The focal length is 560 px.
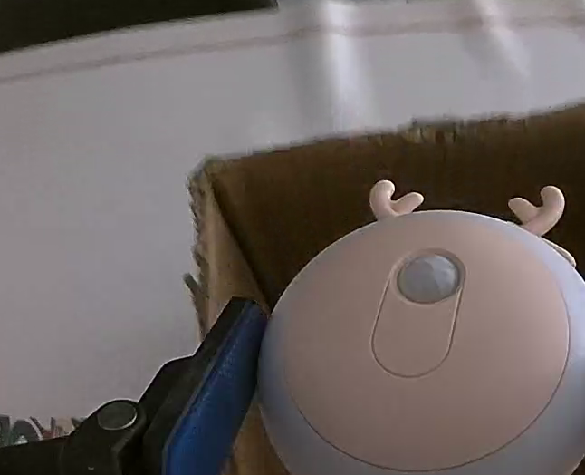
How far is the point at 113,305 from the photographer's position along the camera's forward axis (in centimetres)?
33.6

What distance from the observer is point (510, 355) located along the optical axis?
0.087 meters

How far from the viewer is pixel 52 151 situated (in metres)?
0.390

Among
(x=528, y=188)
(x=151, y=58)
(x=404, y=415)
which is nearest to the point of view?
(x=404, y=415)

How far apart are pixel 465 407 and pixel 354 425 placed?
1.9cm

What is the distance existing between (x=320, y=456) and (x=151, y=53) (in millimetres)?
385

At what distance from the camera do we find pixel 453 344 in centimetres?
9.1

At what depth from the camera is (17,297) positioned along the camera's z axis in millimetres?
346

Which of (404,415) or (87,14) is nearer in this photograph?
(404,415)

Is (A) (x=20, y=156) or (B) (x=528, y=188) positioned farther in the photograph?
(A) (x=20, y=156)

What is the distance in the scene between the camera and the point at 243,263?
211 mm

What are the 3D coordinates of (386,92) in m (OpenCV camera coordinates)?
(0.064, -0.100, 0.375)

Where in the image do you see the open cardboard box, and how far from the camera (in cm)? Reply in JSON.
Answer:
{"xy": [273, 236], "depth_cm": 21.0}

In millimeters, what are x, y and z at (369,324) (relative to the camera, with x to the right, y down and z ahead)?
(13, 16, 98)

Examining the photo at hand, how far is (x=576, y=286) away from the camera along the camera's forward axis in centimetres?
9.4

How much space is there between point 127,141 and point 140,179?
0.116 ft

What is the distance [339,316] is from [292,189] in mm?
101

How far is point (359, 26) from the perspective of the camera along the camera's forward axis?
1.312ft

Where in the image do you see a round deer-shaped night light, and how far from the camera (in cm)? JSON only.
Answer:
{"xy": [435, 370], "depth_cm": 9.0}

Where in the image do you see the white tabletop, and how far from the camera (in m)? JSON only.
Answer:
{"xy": [29, 200], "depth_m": 0.376}
